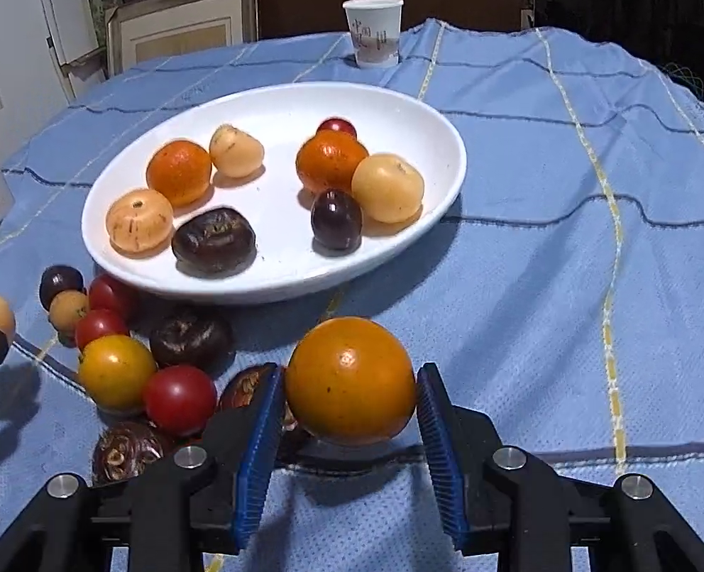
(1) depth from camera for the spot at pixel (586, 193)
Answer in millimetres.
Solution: The depth is 259 millimetres.
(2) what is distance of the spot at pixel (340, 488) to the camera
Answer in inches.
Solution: 6.1 inches, roughly.
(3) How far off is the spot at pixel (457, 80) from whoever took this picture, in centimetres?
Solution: About 44.4 centimetres from the camera.
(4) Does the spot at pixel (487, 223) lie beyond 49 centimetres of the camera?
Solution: No
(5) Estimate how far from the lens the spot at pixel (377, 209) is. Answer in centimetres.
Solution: It's roughly 23.3 centimetres from the lens.
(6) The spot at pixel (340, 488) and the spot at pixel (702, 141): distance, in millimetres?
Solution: 431 millimetres
